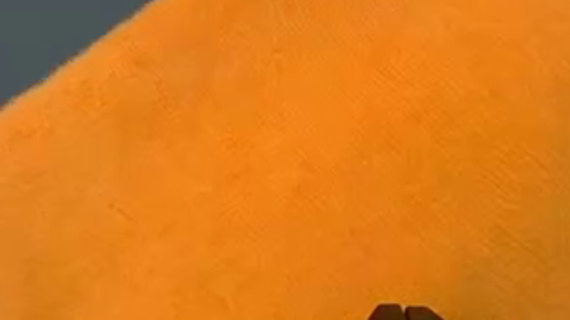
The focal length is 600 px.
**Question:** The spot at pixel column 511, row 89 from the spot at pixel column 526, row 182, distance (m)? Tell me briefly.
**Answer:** 0.025 m or so.

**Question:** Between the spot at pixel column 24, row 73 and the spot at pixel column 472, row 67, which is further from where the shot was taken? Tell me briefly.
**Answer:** Farther: the spot at pixel column 24, row 73

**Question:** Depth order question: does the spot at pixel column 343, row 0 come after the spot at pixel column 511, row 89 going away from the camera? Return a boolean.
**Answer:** true

